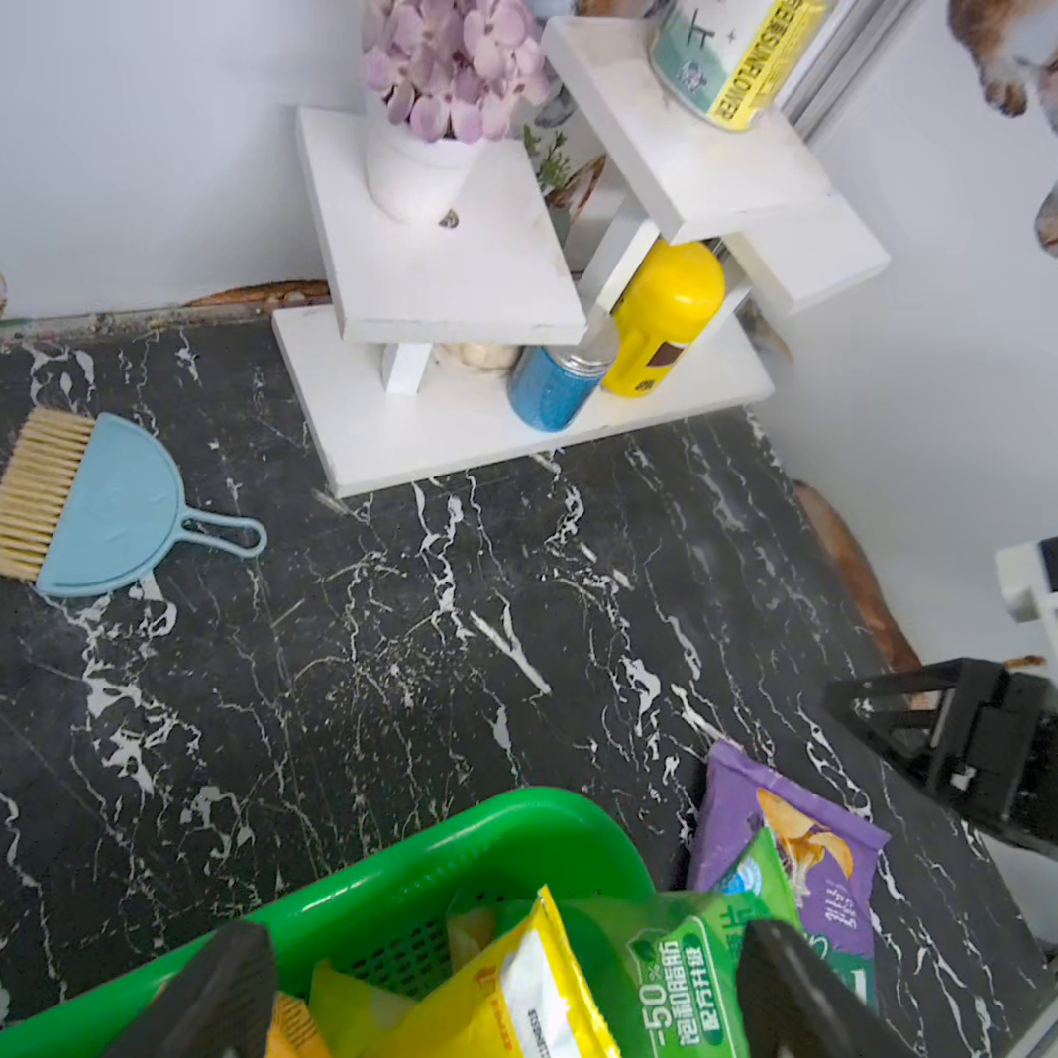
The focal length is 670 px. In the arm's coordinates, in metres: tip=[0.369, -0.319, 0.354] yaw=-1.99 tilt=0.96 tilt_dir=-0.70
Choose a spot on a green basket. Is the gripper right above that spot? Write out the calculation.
Green basket: at (365, 918)
Spot straight below the gripper: (317, 928)
Offset right in the image ≈ 0.027 m
Offset up in the image ≈ 0.003 m
Image right, in the arm's axes = (cos(yaw), sin(yaw)) = (cos(-1.99), sin(-1.99)) = (-0.407, -0.913)
Image up, in the arm's axes = (-sin(yaw), cos(yaw)) = (0.913, -0.407)
Move = offset right * image right + offset up * image up = 0.027 * (-0.407, -0.913) + 0.003 * (0.913, -0.407) = (-0.008, -0.026) m
Target = tip + move = (0.369, -0.319) + (-0.008, -0.026) = (0.361, -0.345) m
Distance to move = sqrt((-0.008)^2 + (-0.026)^2) = 0.027 m
Lined up (within 0.02 m)? 0.027 >= 0.02, so no
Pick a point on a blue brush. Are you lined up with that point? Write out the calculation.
Blue brush: at (87, 513)
Spot straight below the gripper: (317, 928)
Offset right in the image ≈ -0.156 m
Offset up in the image ≈ 0.220 m
Image right, in the arm's axes = (cos(yaw), sin(yaw)) = (cos(-1.99), sin(-1.99)) = (-0.407, -0.913)
Image up, in the arm's axes = (-sin(yaw), cos(yaw)) = (0.913, -0.407)
Move = offset right * image right + offset up * image up = -0.156 * (-0.407, -0.913) + 0.220 * (0.913, -0.407) = (0.264, 0.053) m
Target = tip + move = (0.369, -0.319) + (0.264, 0.053) = (0.633, -0.266) m
Distance to move = sqrt(0.264^2 + 0.053^2) = 0.269 m
Lined up (within 0.02 m)? 0.269 >= 0.02, so no
